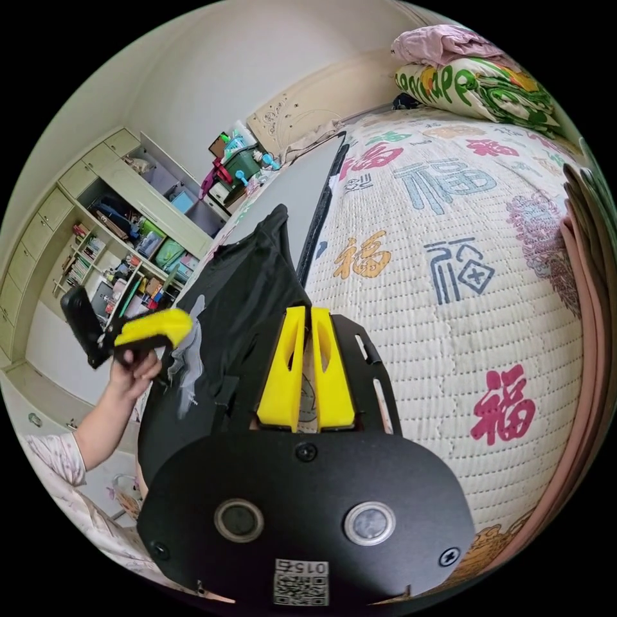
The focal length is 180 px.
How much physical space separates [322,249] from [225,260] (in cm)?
38.0

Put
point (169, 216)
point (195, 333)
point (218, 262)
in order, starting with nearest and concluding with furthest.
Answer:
point (195, 333)
point (218, 262)
point (169, 216)

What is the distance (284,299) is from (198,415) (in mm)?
242

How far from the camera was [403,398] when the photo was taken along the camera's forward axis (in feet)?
0.421

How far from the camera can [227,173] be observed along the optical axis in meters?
1.819

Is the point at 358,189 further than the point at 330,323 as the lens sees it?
Yes

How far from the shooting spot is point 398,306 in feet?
0.557

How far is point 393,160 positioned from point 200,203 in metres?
3.780

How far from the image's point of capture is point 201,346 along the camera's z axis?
0.331m

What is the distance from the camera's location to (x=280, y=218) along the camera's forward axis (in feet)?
1.306

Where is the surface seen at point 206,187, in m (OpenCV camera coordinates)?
(-1.401, -1.745, 1.959)

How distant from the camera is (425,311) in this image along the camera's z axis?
0.498 feet

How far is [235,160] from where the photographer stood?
5.487ft

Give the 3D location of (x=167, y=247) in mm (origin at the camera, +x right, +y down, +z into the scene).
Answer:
(-2301, -1072, 2364)

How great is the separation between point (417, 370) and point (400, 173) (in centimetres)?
38.4

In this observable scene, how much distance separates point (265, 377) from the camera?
7.3 cm

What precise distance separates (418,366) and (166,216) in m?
3.580

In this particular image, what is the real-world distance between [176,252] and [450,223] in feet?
11.236

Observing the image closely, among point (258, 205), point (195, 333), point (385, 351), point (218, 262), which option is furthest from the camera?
point (258, 205)

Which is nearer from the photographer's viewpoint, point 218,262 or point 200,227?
point 218,262

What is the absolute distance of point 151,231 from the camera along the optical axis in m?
2.117

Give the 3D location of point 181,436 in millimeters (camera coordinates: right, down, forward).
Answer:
(-237, 234, 245)

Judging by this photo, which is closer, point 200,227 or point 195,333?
point 195,333
